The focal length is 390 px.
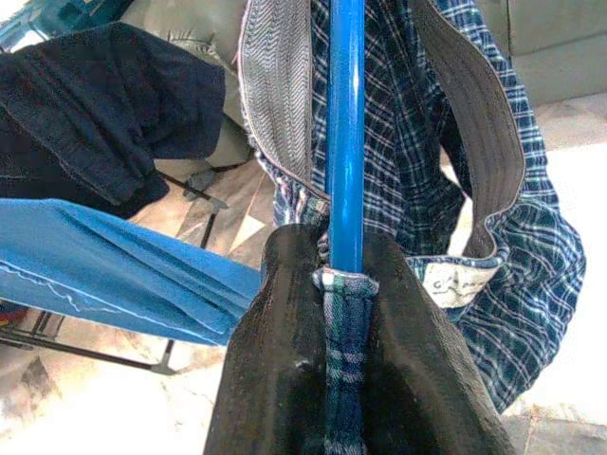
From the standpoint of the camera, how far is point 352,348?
0.219 ft

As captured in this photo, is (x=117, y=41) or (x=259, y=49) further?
(x=117, y=41)

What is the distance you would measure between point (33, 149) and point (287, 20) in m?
0.616

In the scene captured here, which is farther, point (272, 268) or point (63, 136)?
point (63, 136)

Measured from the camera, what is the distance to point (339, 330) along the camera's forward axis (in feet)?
0.219

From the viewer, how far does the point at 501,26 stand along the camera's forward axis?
709 millimetres

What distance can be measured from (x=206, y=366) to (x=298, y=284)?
1.071m

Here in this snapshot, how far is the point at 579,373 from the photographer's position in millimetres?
654

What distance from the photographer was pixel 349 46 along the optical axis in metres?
0.082

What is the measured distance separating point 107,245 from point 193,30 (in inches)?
23.03

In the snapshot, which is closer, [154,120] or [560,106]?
[154,120]

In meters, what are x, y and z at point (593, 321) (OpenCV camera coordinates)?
(0.519, 0.167, 0.680)

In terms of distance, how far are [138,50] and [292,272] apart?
1.906 feet

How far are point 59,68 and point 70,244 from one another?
0.786 feet

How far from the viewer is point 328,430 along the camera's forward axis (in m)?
0.066

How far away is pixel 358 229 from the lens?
0.074 meters

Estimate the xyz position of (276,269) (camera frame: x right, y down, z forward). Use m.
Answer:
(-0.005, 0.008, 0.070)

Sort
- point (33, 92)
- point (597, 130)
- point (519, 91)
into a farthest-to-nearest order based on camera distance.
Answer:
point (597, 130), point (33, 92), point (519, 91)

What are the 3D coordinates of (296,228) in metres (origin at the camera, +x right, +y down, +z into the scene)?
(-0.002, 0.000, 0.082)

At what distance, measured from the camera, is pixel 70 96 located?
540 millimetres

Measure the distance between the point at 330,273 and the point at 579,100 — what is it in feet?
3.555

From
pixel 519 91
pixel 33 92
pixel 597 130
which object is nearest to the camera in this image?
pixel 519 91

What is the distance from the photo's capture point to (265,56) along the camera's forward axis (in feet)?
0.364
